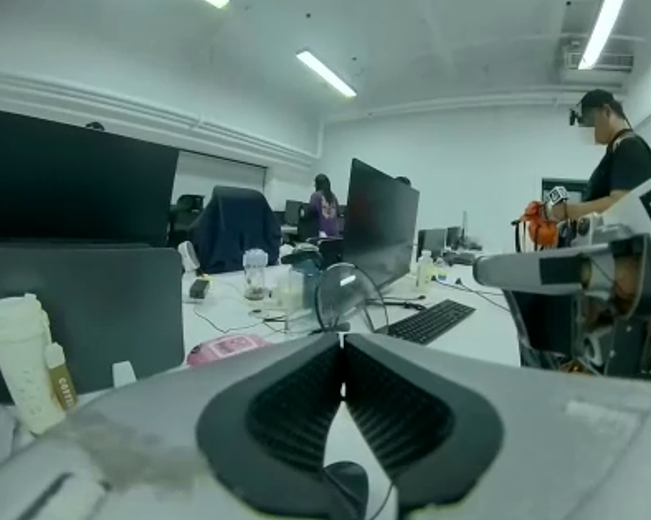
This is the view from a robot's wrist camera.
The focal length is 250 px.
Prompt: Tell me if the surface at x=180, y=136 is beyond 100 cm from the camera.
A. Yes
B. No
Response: A. Yes

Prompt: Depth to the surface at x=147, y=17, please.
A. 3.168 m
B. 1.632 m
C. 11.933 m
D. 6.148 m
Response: B. 1.632 m

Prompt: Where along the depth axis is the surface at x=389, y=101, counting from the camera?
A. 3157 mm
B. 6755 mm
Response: A. 3157 mm

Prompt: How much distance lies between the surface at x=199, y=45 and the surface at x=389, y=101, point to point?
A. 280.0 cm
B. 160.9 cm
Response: A. 280.0 cm

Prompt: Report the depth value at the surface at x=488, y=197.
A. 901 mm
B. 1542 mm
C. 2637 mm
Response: C. 2637 mm

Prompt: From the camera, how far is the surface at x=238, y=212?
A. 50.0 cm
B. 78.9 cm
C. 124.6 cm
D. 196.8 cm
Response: C. 124.6 cm

